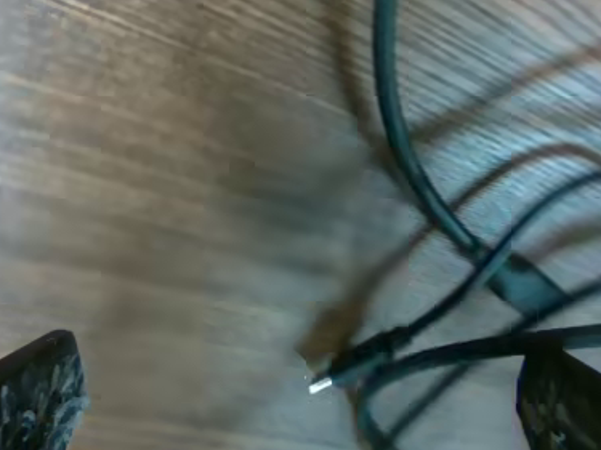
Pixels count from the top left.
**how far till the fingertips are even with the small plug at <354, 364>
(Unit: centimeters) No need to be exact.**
About 3 cm.

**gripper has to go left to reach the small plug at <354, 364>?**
Nope.

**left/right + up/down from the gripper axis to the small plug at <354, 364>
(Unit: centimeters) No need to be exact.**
Right by 1 cm and down by 3 cm.

